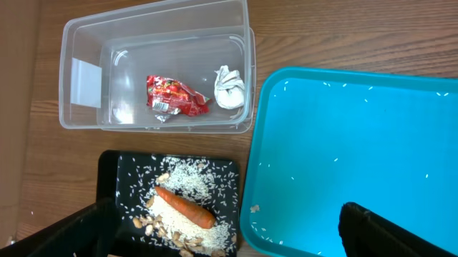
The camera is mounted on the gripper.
Looking through the camera, the black tray seen at [118, 164] is about 46.2 centimeters away.
With respect to the fingers, the black tray seen at [118, 164] is located on the left.
The left/right gap between the gripper fingers and the teal tray seen at [355, 138] measures 19.3 centimeters right.
